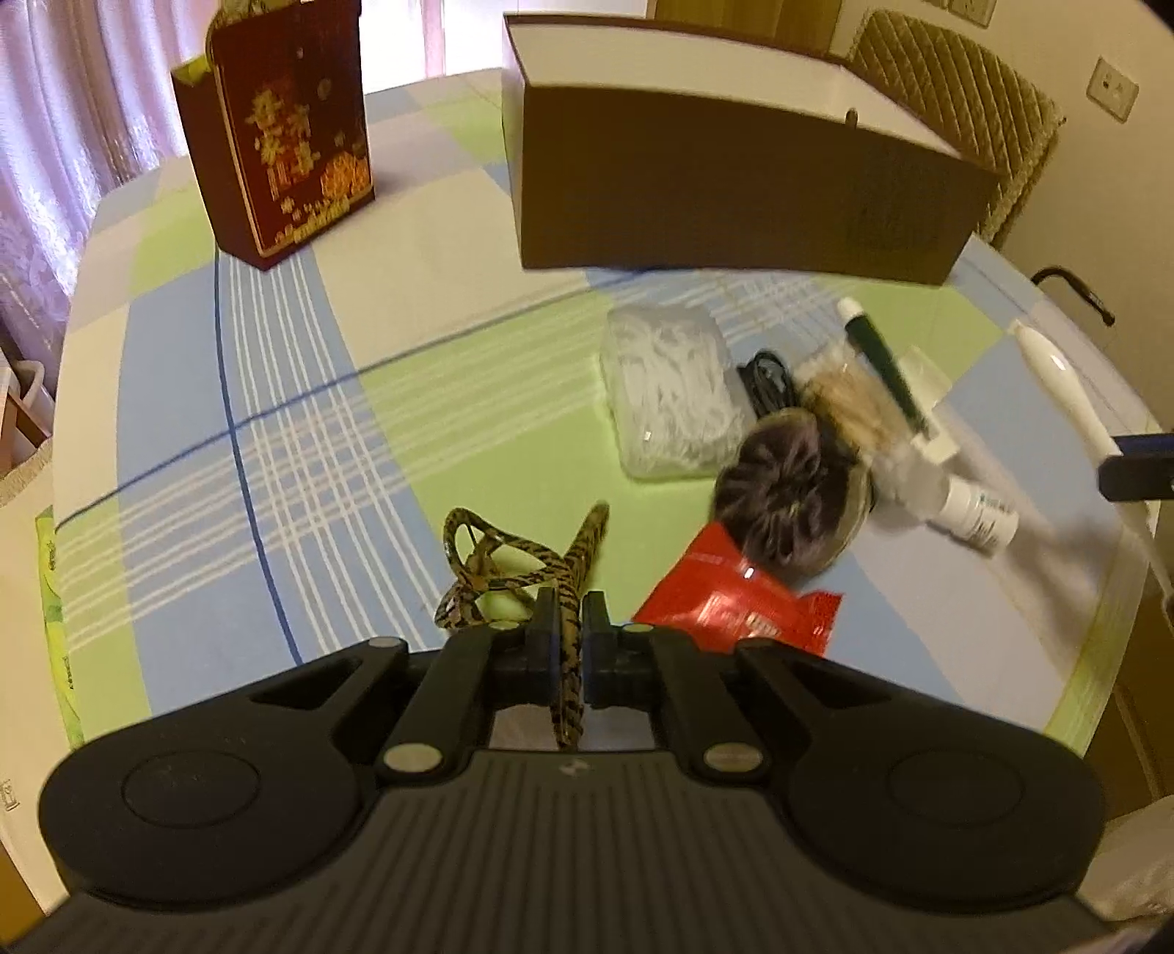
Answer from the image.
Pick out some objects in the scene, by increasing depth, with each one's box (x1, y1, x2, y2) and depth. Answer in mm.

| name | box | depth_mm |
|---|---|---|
| red snack packet | [634, 522, 842, 655] | 182 |
| gray velvet scrunchie | [713, 409, 871, 580] | 195 |
| small white bottle | [873, 447, 1019, 554] | 212 |
| brown cardboard box | [172, 0, 374, 269] | 232 |
| black cable | [737, 349, 801, 419] | 246 |
| brown cardboard box | [503, 15, 995, 283] | 246 |

